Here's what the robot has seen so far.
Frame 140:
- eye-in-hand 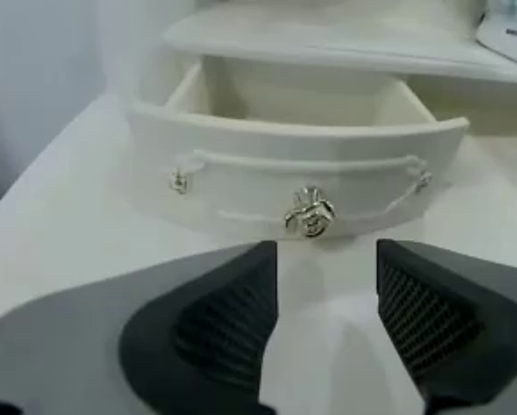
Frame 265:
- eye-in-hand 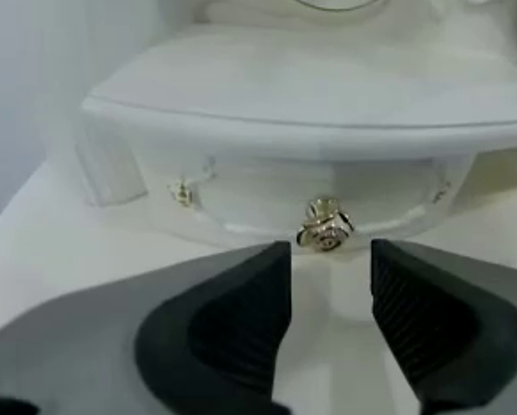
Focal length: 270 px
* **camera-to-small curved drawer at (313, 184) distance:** 12 centimetres
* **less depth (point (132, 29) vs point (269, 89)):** point (269, 89)
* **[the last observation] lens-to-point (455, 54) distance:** 15 centimetres
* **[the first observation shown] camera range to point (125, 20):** 17 centimetres
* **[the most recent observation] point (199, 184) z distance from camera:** 12 centimetres
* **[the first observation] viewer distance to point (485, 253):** 16 centimetres
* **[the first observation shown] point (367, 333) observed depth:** 15 centimetres
